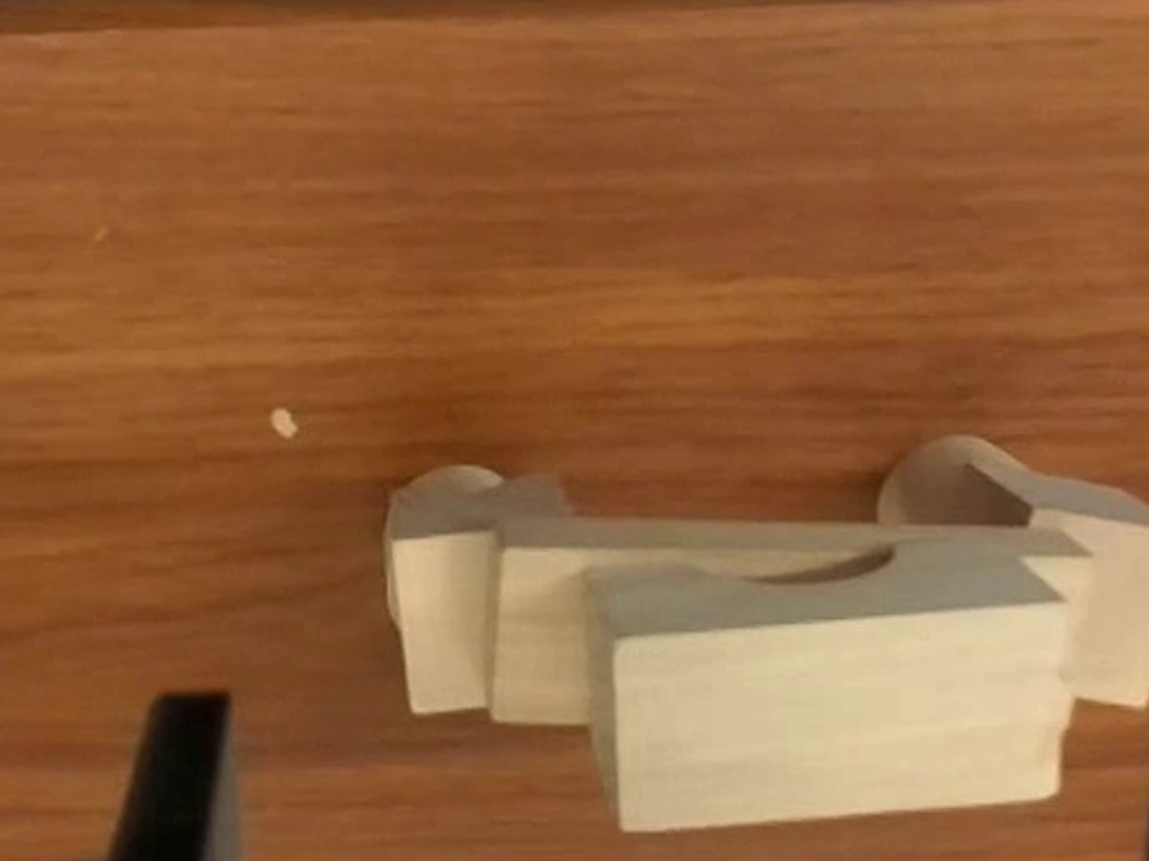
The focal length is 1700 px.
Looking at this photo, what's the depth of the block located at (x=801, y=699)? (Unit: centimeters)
26.0 cm
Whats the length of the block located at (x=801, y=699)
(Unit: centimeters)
7.2 cm
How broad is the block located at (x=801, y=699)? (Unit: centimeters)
3.8 cm
